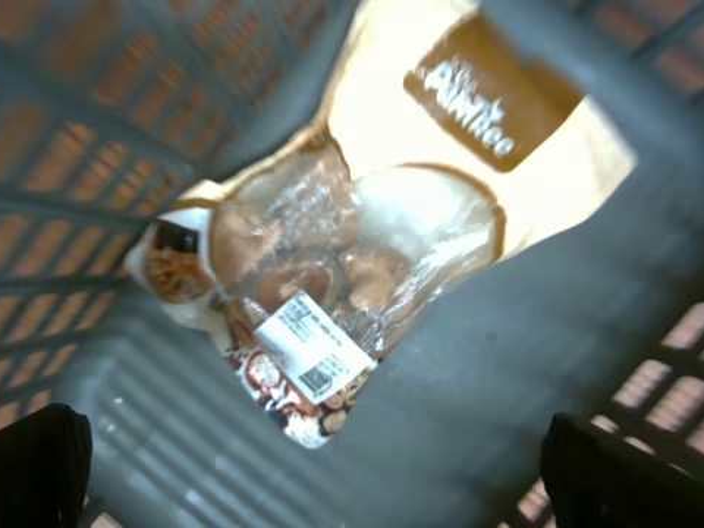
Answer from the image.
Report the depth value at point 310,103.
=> It's 9.8 inches away.
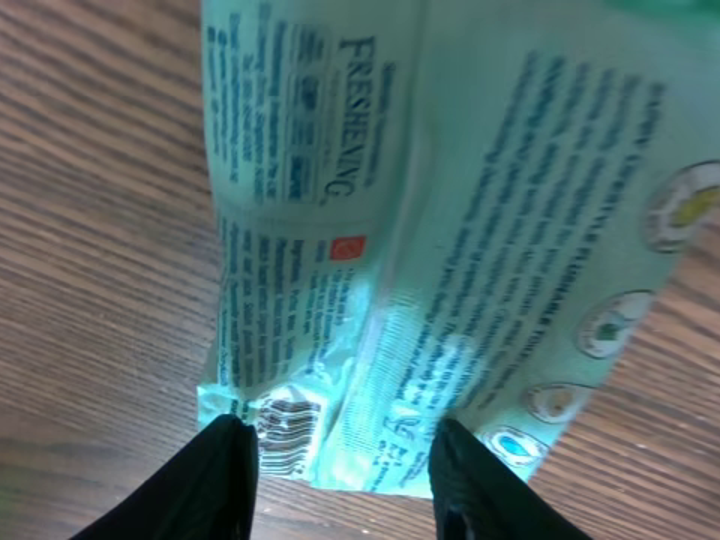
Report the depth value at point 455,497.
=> It's 3.2 inches away.
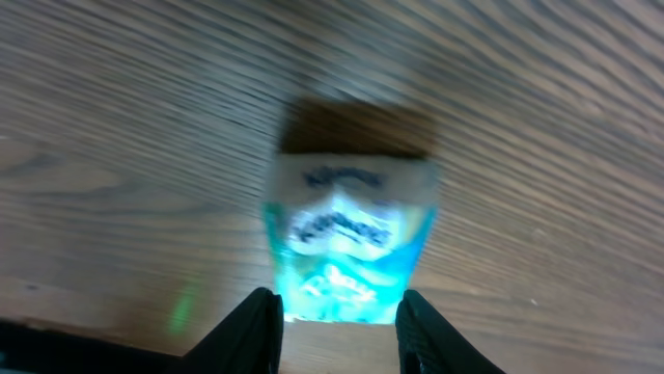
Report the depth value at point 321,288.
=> It's 4.4 inches away.
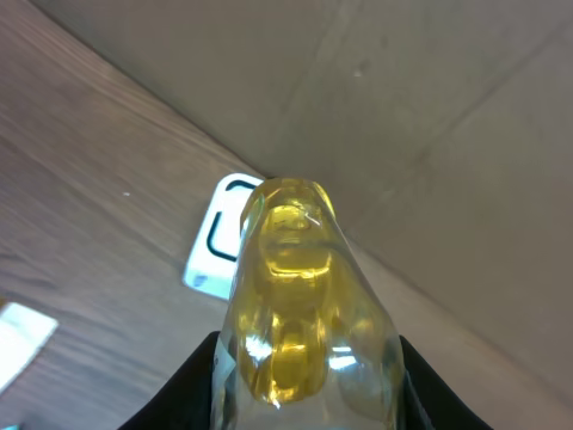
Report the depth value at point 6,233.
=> It's 16.4 inches away.
